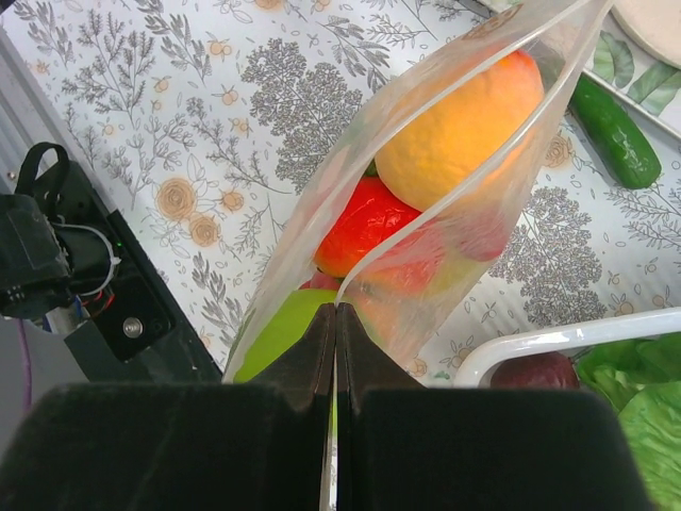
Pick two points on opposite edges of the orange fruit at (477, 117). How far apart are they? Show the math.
True size: about 7.9 cm
Opposite edges: (389, 190), (537, 68)
Apparent size = sqrt((537 - 389)^2 + (190 - 68)^2) = 192 px
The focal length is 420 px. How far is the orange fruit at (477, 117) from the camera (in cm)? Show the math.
Depth = focal length * true size / apparent size = 420 * 7.9 / 192 = 17.3 cm
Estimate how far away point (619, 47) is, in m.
0.32
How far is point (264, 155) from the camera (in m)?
0.38
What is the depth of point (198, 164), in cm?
38.5
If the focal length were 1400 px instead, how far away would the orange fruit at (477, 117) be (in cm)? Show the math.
Depth = focal length * true size / apparent size = 1400 * 7.9 / 192 = 57.6 cm
